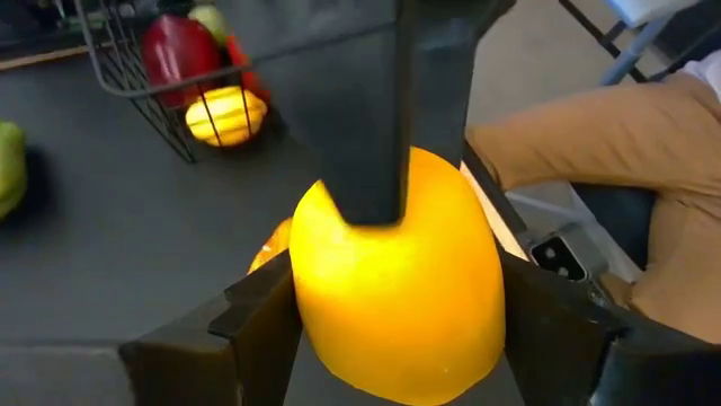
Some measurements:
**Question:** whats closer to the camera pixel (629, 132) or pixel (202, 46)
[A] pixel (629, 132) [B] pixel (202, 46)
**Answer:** B

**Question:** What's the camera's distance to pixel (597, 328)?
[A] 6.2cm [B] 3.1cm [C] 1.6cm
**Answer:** A

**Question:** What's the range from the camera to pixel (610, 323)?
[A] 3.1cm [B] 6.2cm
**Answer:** B

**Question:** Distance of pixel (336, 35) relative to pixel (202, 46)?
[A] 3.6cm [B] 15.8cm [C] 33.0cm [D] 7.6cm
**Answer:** C

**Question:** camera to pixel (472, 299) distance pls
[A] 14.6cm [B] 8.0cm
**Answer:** B

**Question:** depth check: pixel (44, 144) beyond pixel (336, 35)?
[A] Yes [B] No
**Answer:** A

